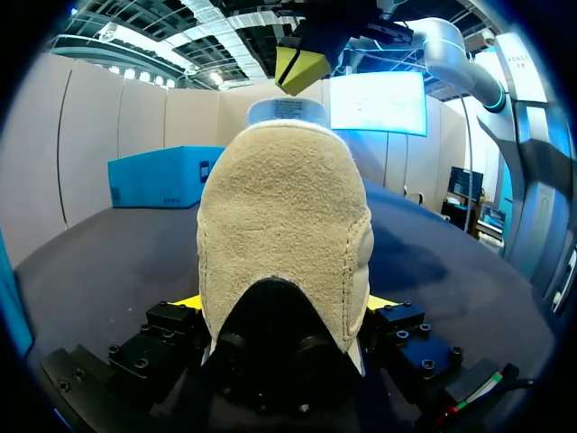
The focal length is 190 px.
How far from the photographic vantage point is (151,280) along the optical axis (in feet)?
0.500

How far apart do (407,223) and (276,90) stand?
2.486 metres

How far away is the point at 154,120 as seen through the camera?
1.702 m

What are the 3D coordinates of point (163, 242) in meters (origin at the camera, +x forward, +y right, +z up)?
(0.233, -0.178, -0.030)

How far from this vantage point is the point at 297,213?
0.193 feet

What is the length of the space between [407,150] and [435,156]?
45.4cm

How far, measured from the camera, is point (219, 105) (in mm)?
2359

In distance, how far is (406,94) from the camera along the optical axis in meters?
1.211

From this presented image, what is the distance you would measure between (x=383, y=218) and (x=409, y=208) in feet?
0.535

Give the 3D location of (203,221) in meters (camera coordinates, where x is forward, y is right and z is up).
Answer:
(0.063, -0.030, 0.000)

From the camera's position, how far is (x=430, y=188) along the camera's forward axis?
6.265 feet

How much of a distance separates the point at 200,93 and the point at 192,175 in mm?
2562

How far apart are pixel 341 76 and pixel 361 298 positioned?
2.289 meters

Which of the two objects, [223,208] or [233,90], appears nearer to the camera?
[223,208]

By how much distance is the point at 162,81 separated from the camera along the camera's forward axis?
329.9 cm

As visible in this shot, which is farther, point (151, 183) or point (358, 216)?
point (151, 183)

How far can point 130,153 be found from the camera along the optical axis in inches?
57.59

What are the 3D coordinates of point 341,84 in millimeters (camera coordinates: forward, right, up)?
(1627, 590, 1489)

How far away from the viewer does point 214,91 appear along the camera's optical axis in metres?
2.185

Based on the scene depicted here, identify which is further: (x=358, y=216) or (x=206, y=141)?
(x=206, y=141)

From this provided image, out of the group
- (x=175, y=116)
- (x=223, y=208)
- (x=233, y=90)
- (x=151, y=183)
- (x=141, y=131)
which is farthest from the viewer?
(x=233, y=90)

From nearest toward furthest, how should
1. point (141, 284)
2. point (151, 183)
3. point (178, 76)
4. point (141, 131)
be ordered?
point (141, 284), point (151, 183), point (141, 131), point (178, 76)
